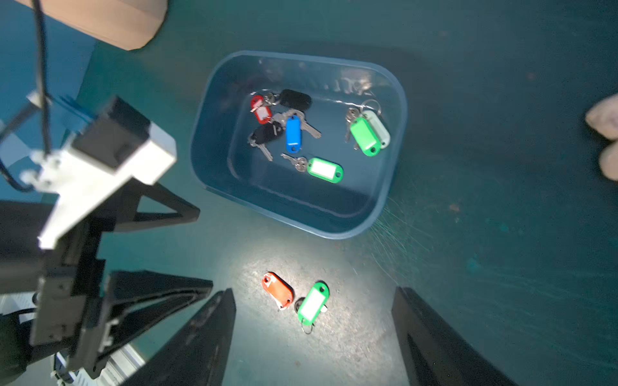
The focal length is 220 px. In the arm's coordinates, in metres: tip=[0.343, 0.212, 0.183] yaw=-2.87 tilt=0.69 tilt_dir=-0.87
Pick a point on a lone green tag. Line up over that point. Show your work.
Lone green tag: at (324, 170)
Going straight down, the gripper lands at: (360, 255)
Gap right in the picture ≈ -0.042 m
Gap up in the picture ≈ 0.097 m
Picture right, in the arm's axes = (cos(yaw), sin(yaw)) = (cos(-2.87), sin(-2.87)) = (-0.963, -0.268)
Picture up, in the arm's axes = (-sin(yaw), cos(yaw)) = (0.268, -0.963)
Move = gap right * picture right + gap up * picture up = -0.042 * (-0.963, -0.268) + 0.097 * (0.268, -0.963) = (0.066, -0.082) m
Goal = tip + move = (0.343, 0.212) + (0.066, -0.082) = (0.409, 0.130) m
Distance to move = sqrt(0.066^2 + (-0.082)^2) = 0.105 m
Lined up before the move (within 0.02 m)? 0.105 >= 0.02, so no
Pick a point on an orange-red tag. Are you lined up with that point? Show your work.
Orange-red tag: at (277, 289)
Going straight down, the gripper lands at: (360, 255)
Gap right in the picture ≈ -0.107 m
Gap up in the picture ≈ -0.046 m
Picture right, in the arm's axes = (cos(yaw), sin(yaw)) = (cos(-2.87), sin(-2.87)) = (-0.963, -0.268)
Picture up, in the arm's axes = (-sin(yaw), cos(yaw)) = (0.268, -0.963)
Move = gap right * picture right + gap up * picture up = -0.107 * (-0.963, -0.268) + (-0.046) * (0.268, -0.963) = (0.091, 0.073) m
Goal = tip + move = (0.343, 0.212) + (0.091, 0.073) = (0.434, 0.285) m
Distance to move = sqrt(0.091^2 + 0.073^2) = 0.117 m
Lined up (within 0.02 m)? 0.117 >= 0.02, so no
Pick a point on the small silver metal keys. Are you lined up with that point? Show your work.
Small silver metal keys: at (312, 131)
Going straight down, the gripper lands at: (360, 255)
Gap right in the picture ≈ -0.059 m
Gap up in the picture ≈ 0.150 m
Picture right, in the arm's axes = (cos(yaw), sin(yaw)) = (cos(-2.87), sin(-2.87)) = (-0.963, -0.268)
Picture up, in the arm's axes = (-sin(yaw), cos(yaw)) = (0.268, -0.963)
Move = gap right * picture right + gap up * picture up = -0.059 * (-0.963, -0.268) + 0.150 * (0.268, -0.963) = (0.097, -0.129) m
Goal = tip + move = (0.343, 0.212) + (0.097, -0.129) = (0.440, 0.083) m
Distance to move = sqrt(0.097^2 + (-0.129)^2) = 0.161 m
Lined up (within 0.02 m)? 0.161 >= 0.02, so no
